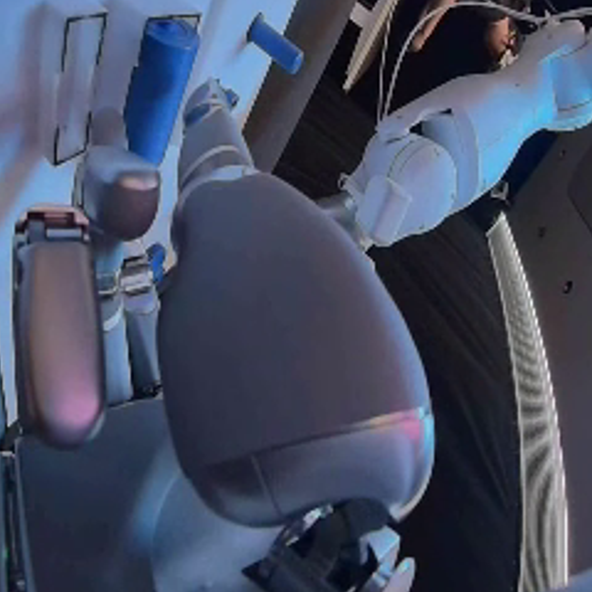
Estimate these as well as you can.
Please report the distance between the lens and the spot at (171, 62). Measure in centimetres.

Depth: 11 cm.

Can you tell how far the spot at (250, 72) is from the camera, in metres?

Its depth is about 0.27 m.

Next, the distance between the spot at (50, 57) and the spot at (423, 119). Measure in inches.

~14 in

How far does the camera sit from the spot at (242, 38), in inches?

I'd say 8 in.

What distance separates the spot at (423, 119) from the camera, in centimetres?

Its depth is about 34 cm.

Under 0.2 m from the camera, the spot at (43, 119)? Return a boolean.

true

